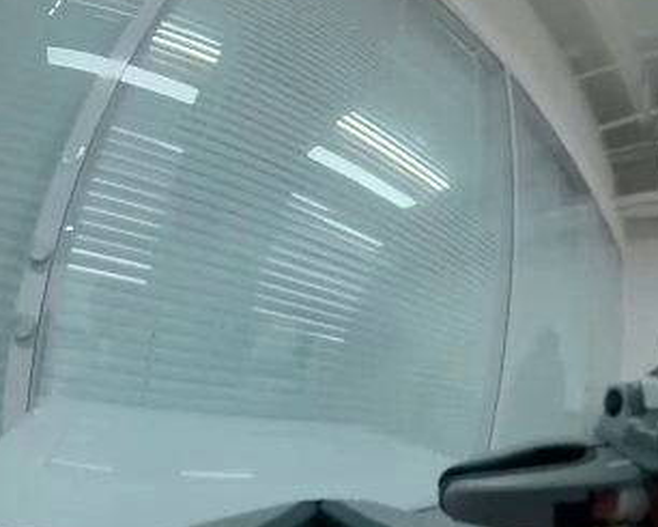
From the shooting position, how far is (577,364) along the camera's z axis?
4.987 feet

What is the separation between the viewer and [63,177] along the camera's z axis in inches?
15.40

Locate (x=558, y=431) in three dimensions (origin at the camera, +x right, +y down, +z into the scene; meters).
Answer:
(1.187, 0.776, 1.323)

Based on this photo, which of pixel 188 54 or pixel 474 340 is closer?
pixel 188 54

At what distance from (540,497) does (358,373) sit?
540 mm

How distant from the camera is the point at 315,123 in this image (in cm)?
68.2

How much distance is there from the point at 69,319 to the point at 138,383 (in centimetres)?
13.6

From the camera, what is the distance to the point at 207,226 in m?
0.512

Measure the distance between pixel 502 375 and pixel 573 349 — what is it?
85.0 cm

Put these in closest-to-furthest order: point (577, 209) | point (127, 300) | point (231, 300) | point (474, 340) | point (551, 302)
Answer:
point (127, 300)
point (231, 300)
point (474, 340)
point (551, 302)
point (577, 209)

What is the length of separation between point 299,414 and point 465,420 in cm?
58.2

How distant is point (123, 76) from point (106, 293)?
36.6 cm

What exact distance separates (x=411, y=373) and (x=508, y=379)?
543 millimetres

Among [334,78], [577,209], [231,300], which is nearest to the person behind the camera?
[231,300]

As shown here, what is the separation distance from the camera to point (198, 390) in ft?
1.479

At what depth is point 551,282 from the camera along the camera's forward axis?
52.54 inches

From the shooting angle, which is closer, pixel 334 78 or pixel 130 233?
pixel 130 233

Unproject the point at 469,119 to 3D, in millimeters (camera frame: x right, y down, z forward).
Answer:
(476, -503, 1081)

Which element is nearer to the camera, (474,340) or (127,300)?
(127,300)

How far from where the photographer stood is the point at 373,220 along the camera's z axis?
0.728 meters

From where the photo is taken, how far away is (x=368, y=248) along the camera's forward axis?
0.706m

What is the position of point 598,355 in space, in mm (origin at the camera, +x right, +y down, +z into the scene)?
(1846, 520, 1822)

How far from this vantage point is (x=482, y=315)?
950 millimetres
